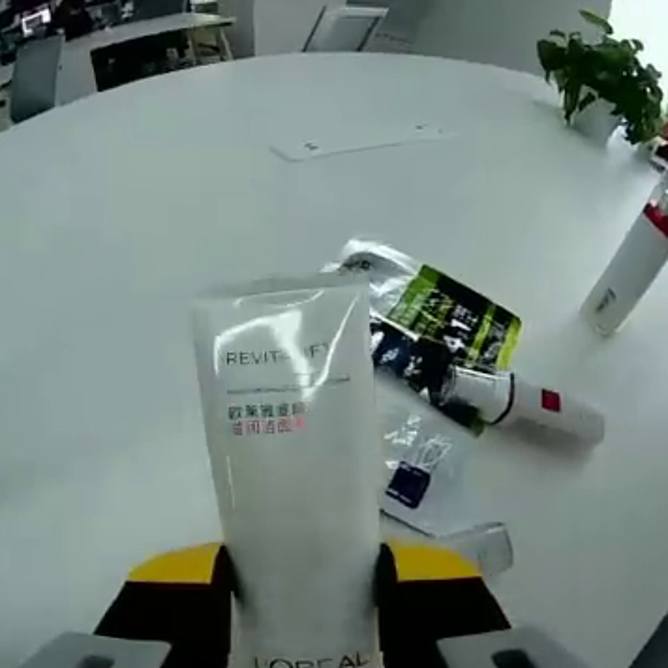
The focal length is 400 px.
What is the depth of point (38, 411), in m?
0.239
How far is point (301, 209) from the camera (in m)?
0.363
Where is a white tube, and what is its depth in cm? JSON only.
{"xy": [282, 346], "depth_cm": 9.4}
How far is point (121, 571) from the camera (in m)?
0.185
